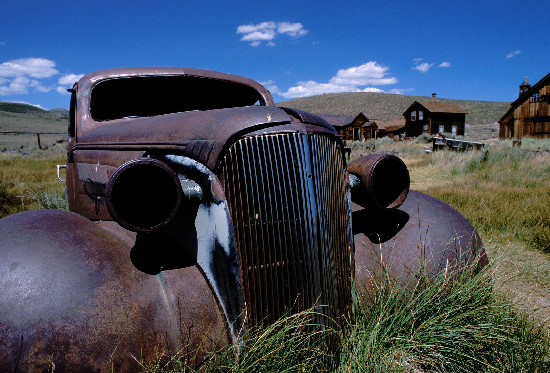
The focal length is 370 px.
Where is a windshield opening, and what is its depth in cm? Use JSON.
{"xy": [165, 97], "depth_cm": 194.2}
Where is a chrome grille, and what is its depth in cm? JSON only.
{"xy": [291, 224], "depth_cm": 153.2}
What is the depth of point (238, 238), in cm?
152.2
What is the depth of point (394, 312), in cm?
159.5
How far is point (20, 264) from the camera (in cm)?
146.5
